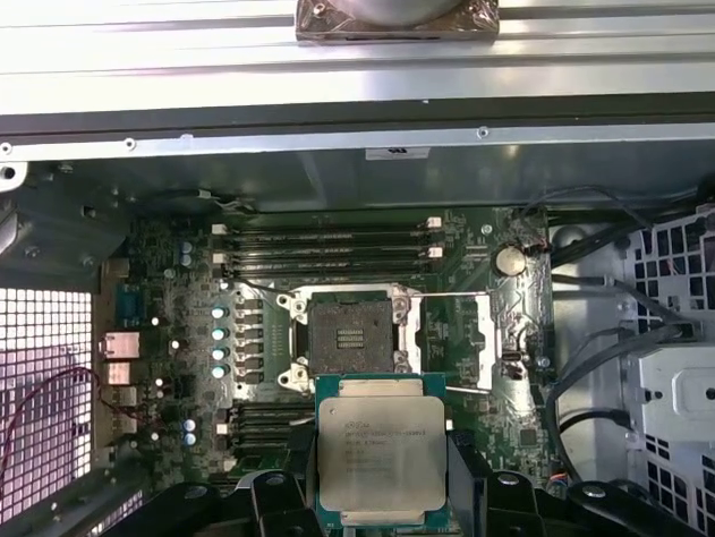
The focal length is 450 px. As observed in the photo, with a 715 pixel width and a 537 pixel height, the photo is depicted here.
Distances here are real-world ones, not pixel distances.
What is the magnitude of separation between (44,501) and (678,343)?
0.35 meters

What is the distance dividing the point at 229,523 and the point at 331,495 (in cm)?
6.0

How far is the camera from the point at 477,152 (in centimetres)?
21.3

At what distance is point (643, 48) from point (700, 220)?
0.17m

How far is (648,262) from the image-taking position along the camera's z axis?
30.8cm

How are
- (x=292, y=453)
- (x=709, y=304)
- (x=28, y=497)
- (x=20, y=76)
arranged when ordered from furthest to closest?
(x=20, y=76)
(x=709, y=304)
(x=28, y=497)
(x=292, y=453)

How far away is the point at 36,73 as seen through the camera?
34.5cm

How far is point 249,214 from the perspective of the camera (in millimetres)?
324

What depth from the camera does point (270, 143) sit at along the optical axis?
0.17m

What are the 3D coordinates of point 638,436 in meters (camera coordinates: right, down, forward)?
(0.201, 0.121, 0.319)

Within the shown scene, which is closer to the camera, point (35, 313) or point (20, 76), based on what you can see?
point (35, 313)

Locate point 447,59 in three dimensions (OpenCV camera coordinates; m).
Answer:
(0.069, -0.162, 0.349)

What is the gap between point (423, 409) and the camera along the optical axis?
153 millimetres

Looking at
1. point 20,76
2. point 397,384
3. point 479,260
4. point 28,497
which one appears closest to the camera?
point 397,384

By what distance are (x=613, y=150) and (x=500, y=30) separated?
7.57 inches

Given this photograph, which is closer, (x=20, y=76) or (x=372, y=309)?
(x=372, y=309)

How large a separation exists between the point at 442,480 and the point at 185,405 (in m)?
0.22

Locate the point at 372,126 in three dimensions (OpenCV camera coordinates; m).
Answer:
(0.006, -0.055, 0.175)

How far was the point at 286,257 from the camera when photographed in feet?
1.05

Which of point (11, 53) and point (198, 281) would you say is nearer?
point (198, 281)

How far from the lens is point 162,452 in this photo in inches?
12.23

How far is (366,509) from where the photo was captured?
15.3 centimetres

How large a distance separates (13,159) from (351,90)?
23.5 cm
